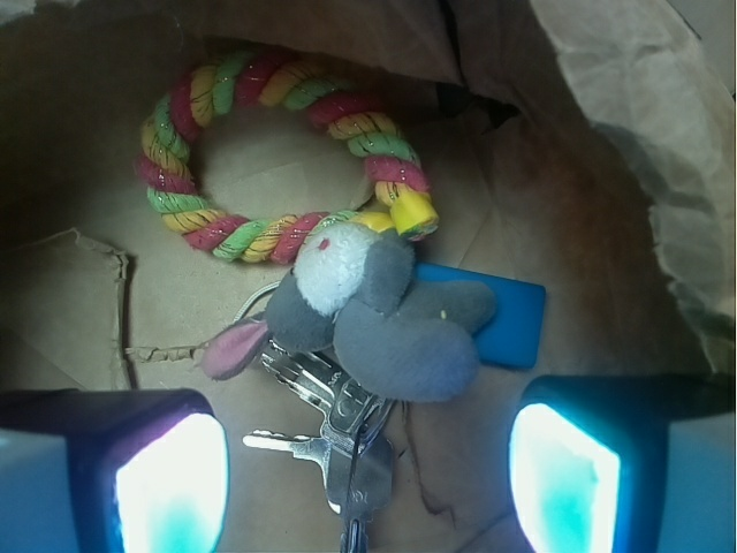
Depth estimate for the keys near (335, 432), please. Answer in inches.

about 5.5 inches

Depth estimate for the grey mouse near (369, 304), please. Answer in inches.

about 3.8 inches

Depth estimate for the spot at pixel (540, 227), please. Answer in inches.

about 5.4 inches

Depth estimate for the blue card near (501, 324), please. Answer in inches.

about 5.1 inches

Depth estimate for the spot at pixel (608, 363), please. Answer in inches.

about 5.1 inches

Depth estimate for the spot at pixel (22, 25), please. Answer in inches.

about 3.6 inches

